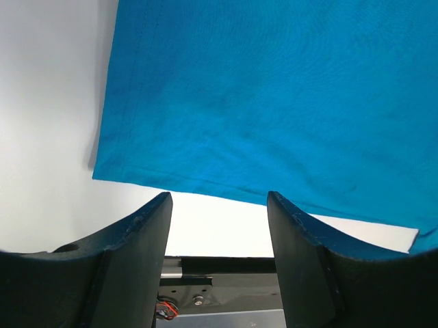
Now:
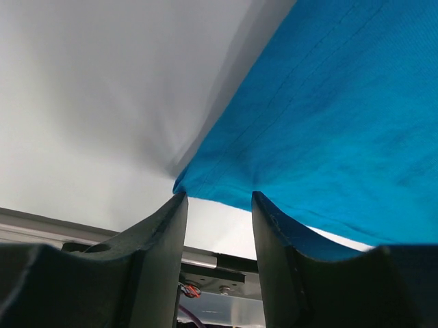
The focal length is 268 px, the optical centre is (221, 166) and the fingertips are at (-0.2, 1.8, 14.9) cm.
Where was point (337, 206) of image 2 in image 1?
[223, 171]
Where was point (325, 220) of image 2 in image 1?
[222, 187]
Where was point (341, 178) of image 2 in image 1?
[209, 142]
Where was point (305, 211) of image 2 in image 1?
[201, 181]
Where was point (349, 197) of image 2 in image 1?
[226, 160]
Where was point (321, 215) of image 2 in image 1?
[216, 182]
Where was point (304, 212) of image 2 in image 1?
[201, 182]
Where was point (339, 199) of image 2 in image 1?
[219, 163]
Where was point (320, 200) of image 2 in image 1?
[207, 167]
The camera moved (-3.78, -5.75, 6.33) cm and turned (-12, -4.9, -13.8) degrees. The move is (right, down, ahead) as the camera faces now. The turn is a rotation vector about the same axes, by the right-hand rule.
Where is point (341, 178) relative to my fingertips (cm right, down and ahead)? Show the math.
Match in image 1: (209, 142)
Lens distortion: small
Without the rotation = (209, 142) rotated by (12, 4.9, 13.8) degrees = (245, 84)
Shift in x = 245 - 341 = -96 px
Pixels from centre = 245 - 221 = 24 px
Depth = (focal length × move right - pixels from centre × move ahead) / shift = (268 × (-3.78) - 24 × 6.33) / (-96) = (-1013.04 - 151.92) / (-96) = -1164.96 / (-96) = 12.1 cm
Right of the camera = (x - centre x) × depth / focal length = (341 - 221) × 12.1 / 268 = 5.4 cm
Down from the camera = (y - centre y) × depth / focal length = (178 - 166) × 12.1 / 268 = 0.5 cm
Offset = (right, down, depth) - fingertips = (5.4, 0.5, 12.1) - (-0.2, 1.8, 14.9) = (5.6, -1.3, -2.8) cm
If I closed now, would that point be between the fingertips? no
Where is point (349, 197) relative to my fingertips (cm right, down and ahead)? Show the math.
Match in image 1: (226, 160)
Lens distortion: small
Without the rotation = (226, 160) rotated by (12, 4.9, 13.8) degrees = (258, 107)
Shift in x = 258 - 349 = -91 px
Pixels from centre = 258 - 221 = 37 px
Depth = (focal length × move right - pixels from centre × move ahead) / shift = (268 × (-3.78) - 37 × 6.33) / (-91) = (-1013.04 - 234.21) / (-91) = -1247.25 / (-91) = 13.7 cm
Right of the camera = (x - centre x) × depth / focal length = (349 - 221) × 13.7 / 268 = 6.5 cm
Down from the camera = (y - centre y) × depth / focal length = (197 - 166) × 13.7 / 268 = 1.6 cm
Offset = (right, down, depth) - fingertips = (6.5, 1.6, 13.7) - (-0.2, 1.8, 14.9) = (6.7, -0.2, -1.2) cm
If I closed now, would that point be between the fingertips? no
